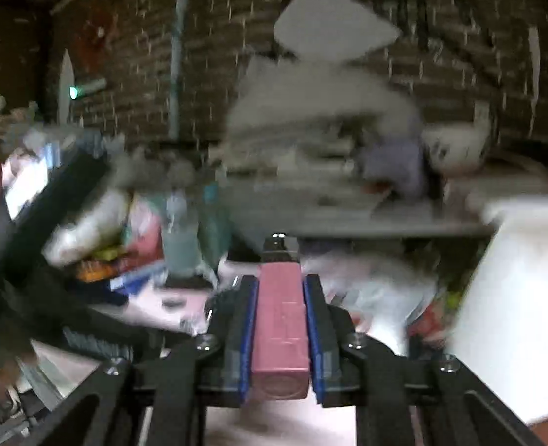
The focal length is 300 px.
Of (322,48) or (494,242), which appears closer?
(494,242)

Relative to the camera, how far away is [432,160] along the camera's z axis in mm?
370

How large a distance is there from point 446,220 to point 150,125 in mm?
932

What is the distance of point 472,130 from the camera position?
1.039 ft

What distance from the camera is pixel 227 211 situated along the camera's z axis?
41.6cm

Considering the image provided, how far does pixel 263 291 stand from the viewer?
114mm

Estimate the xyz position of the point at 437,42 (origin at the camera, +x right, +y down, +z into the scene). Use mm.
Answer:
(374, -407, 525)

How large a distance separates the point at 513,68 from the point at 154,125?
1058mm

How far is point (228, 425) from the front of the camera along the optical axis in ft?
0.570

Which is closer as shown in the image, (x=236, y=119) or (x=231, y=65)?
(x=236, y=119)

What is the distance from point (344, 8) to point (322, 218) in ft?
1.852

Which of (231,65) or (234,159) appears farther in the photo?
(231,65)

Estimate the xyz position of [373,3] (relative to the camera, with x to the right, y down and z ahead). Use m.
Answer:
(0.238, -0.525, 0.556)

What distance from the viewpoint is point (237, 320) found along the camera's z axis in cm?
9.3

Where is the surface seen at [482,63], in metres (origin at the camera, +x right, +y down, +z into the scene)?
(0.474, -0.355, 0.493)

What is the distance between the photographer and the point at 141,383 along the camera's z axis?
0.068 metres

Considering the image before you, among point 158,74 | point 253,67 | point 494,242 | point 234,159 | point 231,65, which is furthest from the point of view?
point 158,74

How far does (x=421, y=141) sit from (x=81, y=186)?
0.405 meters

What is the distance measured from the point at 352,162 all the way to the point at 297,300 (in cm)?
33.2

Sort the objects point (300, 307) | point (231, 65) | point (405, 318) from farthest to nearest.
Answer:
1. point (231, 65)
2. point (405, 318)
3. point (300, 307)

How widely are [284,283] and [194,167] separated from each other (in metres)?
0.567

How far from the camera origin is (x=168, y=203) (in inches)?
14.84

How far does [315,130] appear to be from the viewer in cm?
41.6
